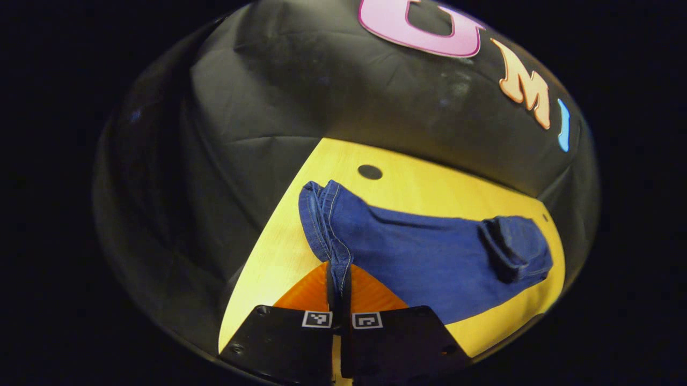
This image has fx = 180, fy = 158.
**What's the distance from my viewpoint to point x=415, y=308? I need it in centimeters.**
I'd say 6.2 centimeters.

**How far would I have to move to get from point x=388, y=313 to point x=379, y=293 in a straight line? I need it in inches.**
approx 1.0 inches

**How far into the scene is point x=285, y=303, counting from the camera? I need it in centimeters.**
About 7.4 centimeters from the camera.

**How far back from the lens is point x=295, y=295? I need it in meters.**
Around 0.083 meters.

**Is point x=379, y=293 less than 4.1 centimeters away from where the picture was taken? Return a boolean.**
false

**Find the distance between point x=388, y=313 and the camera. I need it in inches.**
2.4 inches.

